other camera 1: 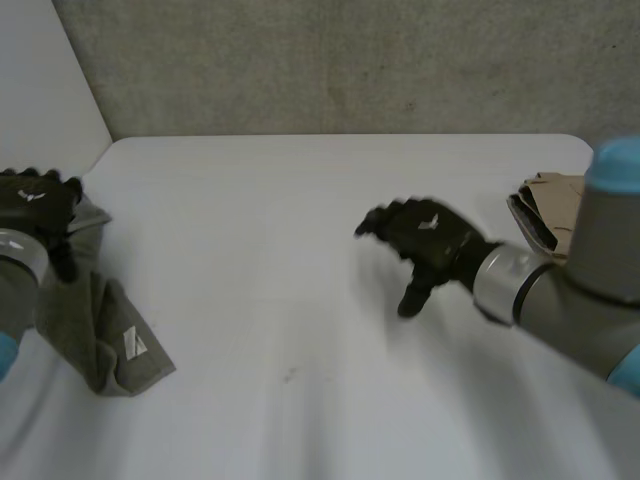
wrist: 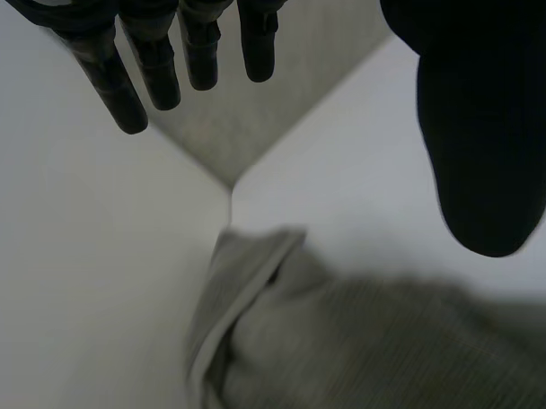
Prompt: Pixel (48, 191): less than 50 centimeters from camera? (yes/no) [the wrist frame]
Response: Yes

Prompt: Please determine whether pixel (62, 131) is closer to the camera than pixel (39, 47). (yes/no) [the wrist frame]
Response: Yes

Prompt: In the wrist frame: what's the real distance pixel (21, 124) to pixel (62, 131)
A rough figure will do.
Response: I get 5 centimeters.

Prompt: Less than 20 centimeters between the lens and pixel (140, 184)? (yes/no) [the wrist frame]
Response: No

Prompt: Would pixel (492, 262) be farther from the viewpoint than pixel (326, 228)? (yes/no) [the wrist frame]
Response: No

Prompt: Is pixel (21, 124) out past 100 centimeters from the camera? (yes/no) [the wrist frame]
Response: No

